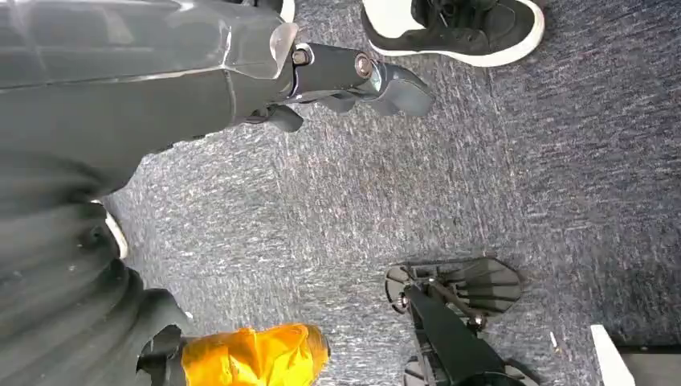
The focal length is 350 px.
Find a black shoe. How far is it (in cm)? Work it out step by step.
Pixel: (486, 32)
Edge pixels: (366, 33), (543, 33)
Size in the image = 543 - 366 = 177 px
Physical size ≈ 26.5 cm
Depth = focal length × physical size / size in the image = 350 × 26.5 / 177 = 52.4 cm
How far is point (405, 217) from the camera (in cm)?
64.3
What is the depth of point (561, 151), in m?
0.516
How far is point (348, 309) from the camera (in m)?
0.723
